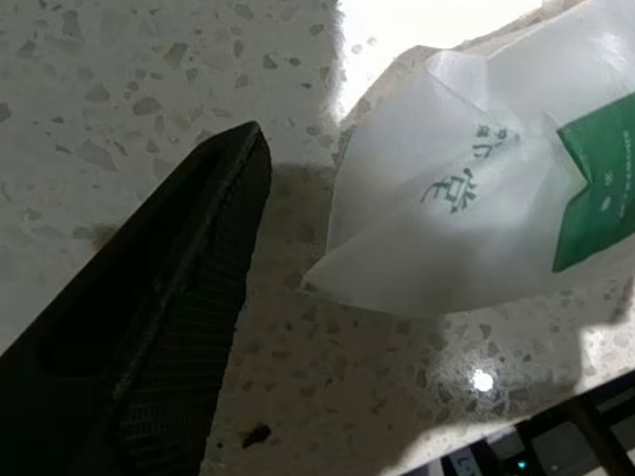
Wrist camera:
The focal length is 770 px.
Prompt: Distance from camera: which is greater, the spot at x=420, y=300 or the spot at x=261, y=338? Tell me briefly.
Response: That would be the spot at x=261, y=338.

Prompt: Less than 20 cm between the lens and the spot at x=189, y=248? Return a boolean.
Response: True

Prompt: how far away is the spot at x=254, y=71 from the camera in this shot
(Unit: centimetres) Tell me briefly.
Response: Estimated at 15.1 cm.

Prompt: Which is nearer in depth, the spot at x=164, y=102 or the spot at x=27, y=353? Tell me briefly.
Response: Closer: the spot at x=27, y=353

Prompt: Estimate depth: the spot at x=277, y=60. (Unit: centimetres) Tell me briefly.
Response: I'd estimate 15.1 cm.

